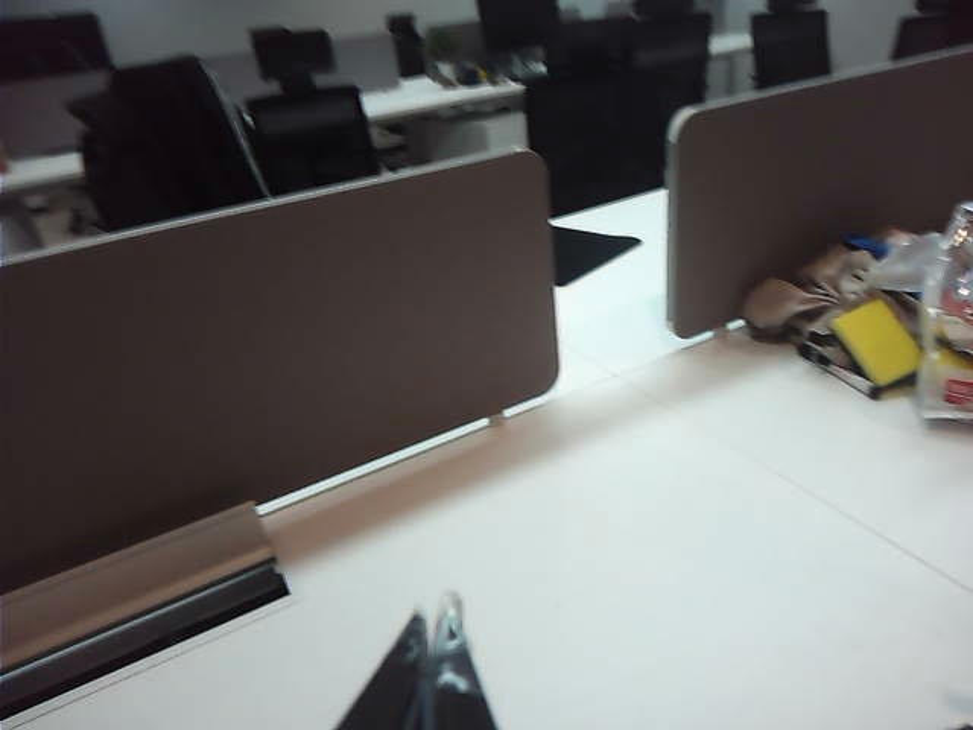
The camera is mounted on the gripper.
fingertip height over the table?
0.429 m.

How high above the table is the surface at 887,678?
0.000 m.

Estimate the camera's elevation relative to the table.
0.507 m.

